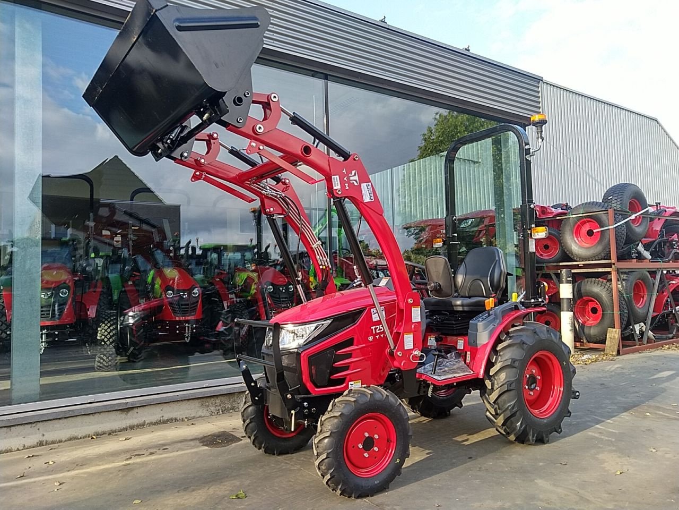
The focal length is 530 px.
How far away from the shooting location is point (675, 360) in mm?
8078

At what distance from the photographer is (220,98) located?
3025mm

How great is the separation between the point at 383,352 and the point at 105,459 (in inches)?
99.3

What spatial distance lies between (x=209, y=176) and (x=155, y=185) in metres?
2.41

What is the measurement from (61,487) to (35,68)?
406 centimetres

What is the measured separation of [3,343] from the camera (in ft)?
16.9

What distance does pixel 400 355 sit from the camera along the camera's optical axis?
3.84 meters

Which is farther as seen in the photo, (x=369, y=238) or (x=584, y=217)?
(x=584, y=217)

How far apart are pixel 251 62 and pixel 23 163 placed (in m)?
3.44

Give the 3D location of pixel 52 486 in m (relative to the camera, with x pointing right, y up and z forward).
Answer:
(-2.08, -1.68, 3.81)

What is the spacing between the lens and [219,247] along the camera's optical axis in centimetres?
705

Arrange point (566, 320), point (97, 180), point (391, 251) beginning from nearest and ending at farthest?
point (391, 251) < point (97, 180) < point (566, 320)

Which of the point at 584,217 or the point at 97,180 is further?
the point at 584,217

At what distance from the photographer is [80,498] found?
11.7ft

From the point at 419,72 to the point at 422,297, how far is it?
172 inches

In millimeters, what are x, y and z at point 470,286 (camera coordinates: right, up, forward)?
(1203, -285, 4844)

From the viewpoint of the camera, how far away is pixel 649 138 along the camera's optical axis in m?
15.8

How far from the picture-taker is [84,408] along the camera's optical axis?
198 inches

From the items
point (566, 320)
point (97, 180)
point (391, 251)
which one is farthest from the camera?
point (566, 320)

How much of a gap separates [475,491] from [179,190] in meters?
5.04

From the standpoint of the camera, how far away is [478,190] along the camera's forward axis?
8938mm

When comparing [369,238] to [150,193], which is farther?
[150,193]

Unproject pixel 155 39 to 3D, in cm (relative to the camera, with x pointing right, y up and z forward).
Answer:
(-105, 123, 300)
